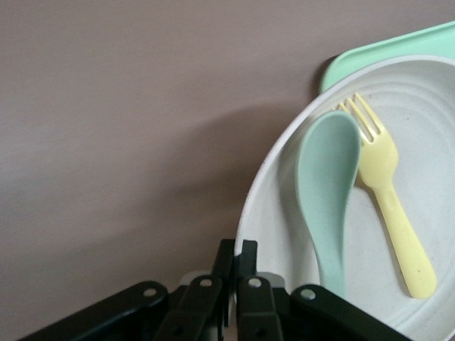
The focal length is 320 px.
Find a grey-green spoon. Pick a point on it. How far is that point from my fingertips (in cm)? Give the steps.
Where the fingertips would meet: at (238, 271), depth ≈ 16.4 cm
Grey-green spoon: at (330, 146), depth ≈ 16.8 cm
Ahead = object depth - fingertip depth = 16.8 - 16.4 = 0.4 cm
Right of the fingertips ≈ 4.8 cm
Down from the fingertips ≈ -6.4 cm
Distance = √(ahead² + right² + down²) = √(0.4² + 4.8² + (-6.4)²) = 8.0 cm
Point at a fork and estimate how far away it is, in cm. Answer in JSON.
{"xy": [380, 156], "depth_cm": 18.5}
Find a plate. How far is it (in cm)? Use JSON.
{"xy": [447, 122], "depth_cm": 19.3}
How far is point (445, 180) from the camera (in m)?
0.207
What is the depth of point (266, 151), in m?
0.259
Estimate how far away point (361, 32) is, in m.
0.270
